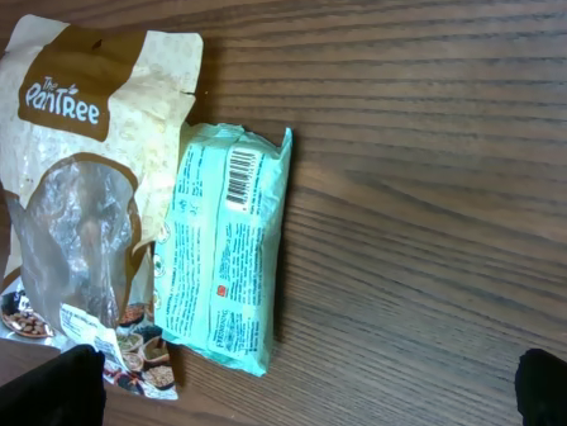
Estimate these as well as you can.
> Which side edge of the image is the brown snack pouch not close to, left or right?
right
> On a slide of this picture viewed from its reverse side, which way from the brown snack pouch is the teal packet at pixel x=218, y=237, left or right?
left
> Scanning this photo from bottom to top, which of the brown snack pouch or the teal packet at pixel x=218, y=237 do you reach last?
the brown snack pouch
